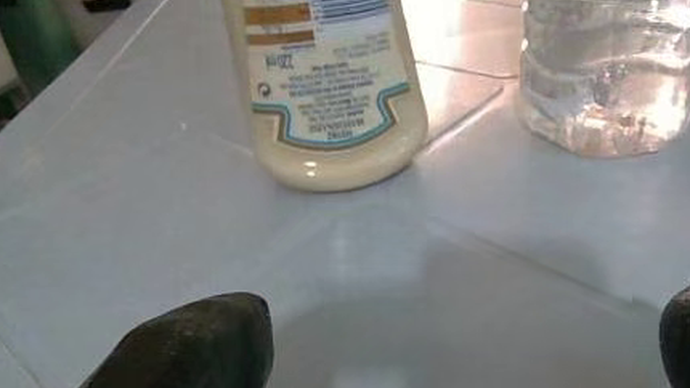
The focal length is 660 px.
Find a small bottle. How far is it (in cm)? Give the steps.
Pixel: (323, 36)
Opposite edges: (237, 57), (403, 22)
Size in pixels = √((403 - 237)² + (57 - 22)²) = 170 px
Real size ≈ 4.8 cm
Depth = focal length · real size / size in pixels = 660 · 4.8 / 170 = 18.6 cm
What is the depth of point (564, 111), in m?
0.215
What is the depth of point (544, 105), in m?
0.222
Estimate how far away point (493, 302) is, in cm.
17.0
